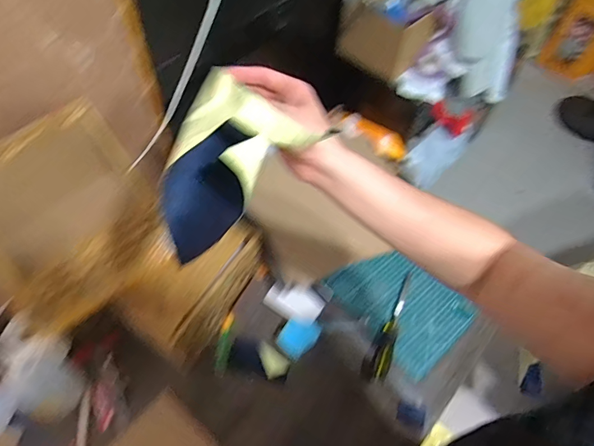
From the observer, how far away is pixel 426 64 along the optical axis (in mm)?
1226

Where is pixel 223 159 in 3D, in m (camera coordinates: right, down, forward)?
(-0.055, -0.048, 0.317)

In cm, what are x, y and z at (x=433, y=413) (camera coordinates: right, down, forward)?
(25.1, 34.9, 77.3)

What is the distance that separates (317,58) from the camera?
4.392 ft

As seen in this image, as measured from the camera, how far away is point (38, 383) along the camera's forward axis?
2.250 ft

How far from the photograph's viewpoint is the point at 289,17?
4.070 ft

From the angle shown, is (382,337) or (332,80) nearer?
(382,337)

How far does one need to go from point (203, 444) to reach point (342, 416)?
0.868 ft

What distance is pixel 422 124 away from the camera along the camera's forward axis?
147.0 centimetres

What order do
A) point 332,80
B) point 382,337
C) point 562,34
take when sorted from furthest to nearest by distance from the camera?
point 562,34, point 332,80, point 382,337

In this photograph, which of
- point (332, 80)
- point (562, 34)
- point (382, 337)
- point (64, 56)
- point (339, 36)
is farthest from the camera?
point (562, 34)

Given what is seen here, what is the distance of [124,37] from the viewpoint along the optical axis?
0.622 m

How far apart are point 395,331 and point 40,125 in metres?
0.715

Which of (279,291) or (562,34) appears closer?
(279,291)

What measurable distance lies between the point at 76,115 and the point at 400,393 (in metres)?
0.717

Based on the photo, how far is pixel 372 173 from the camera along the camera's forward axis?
0.434 metres

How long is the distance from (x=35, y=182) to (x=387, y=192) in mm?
484

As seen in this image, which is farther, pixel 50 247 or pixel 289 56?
pixel 289 56

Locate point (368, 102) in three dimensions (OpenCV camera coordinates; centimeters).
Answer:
(24.7, -41.3, 144.9)

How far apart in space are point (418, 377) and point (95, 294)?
0.600 meters

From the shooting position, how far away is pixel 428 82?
117.4cm

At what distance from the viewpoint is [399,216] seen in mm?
445

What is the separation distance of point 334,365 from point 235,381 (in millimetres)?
186
